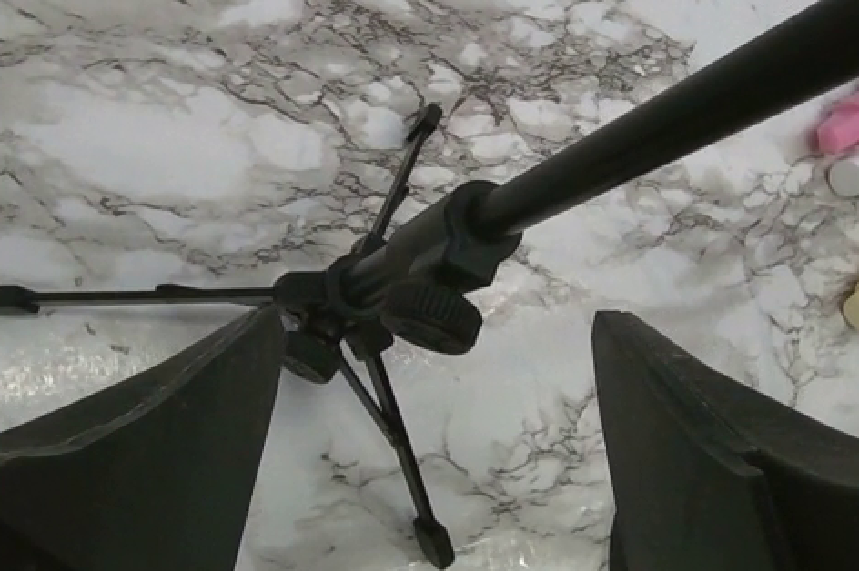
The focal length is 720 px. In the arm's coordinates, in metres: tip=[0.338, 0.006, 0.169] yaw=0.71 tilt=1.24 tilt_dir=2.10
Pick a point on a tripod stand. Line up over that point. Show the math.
Tripod stand: pixel (404, 290)
Going straight down, the gripper lands at: (437, 332)
Gap right in the image ≈ -0.006 m
Gap up in the image ≈ 0.009 m
Image right, in the arm's axes = (cos(yaw), sin(yaw)) = (cos(0.71), sin(0.71)) = (0.758, 0.652)
Image up, in the arm's axes = (-sin(yaw), cos(yaw)) = (-0.652, 0.758)
Move = gap right × image right + gap up × image up = -0.006 × (0.758, 0.652) + 0.009 × (-0.652, 0.758) = (-0.010, 0.003) m
New position = tip + move = (0.338, 0.006) + (-0.010, 0.003) = (0.328, 0.009) m
Distance to move = √((-0.010)² + 0.003²) = 0.010 m
Already lined up (within 0.02 m)? 0.010 < 0.02, so yes
